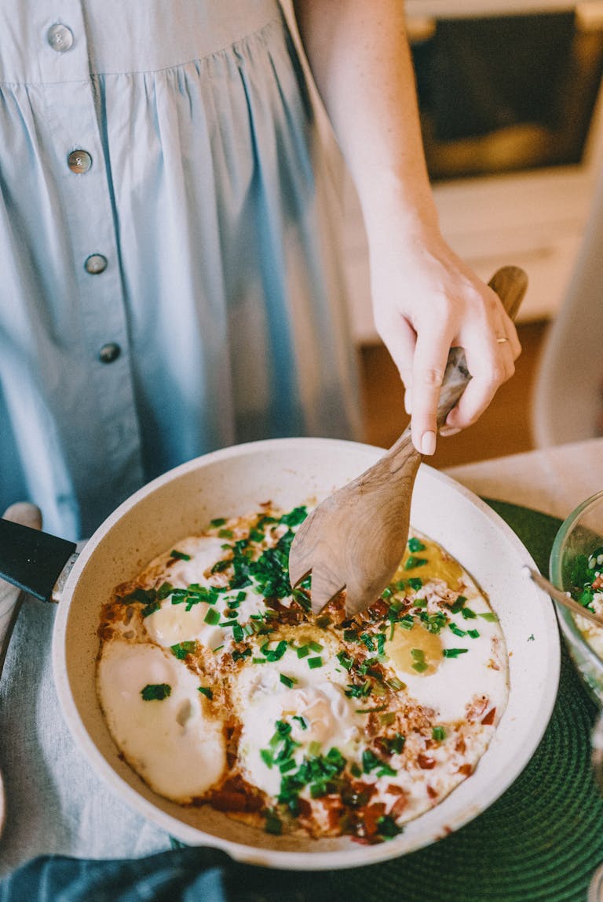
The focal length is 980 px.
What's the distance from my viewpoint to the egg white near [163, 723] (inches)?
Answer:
Roughly 21.2 inches.
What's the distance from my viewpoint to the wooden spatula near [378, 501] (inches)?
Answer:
Roughly 22.0 inches.
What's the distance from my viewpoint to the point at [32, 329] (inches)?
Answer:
Roughly 24.6 inches.
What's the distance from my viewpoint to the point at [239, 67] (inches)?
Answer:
Roughly 24.8 inches.
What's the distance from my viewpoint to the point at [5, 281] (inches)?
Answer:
Roughly 23.8 inches.
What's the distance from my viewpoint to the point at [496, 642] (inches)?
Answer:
Roughly 22.5 inches.
